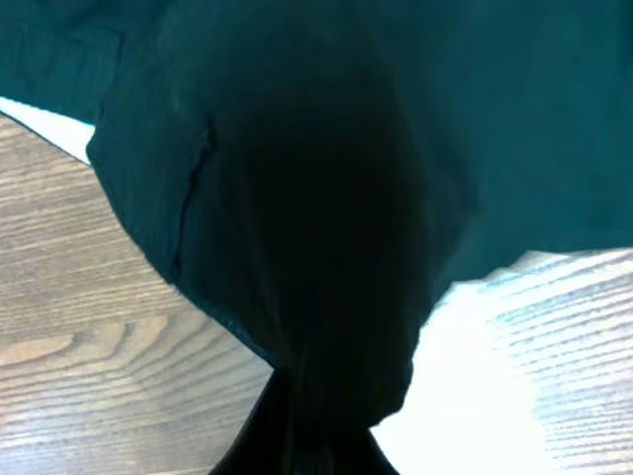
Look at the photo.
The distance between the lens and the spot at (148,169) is 24.4 centimetres.
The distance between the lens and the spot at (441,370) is 27.1 centimetres.
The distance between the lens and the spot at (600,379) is 26.6 centimetres.
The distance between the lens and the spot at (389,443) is 29.0 centimetres.
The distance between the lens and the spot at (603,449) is 28.1 centimetres.
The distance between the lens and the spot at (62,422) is 30.2 centimetres.
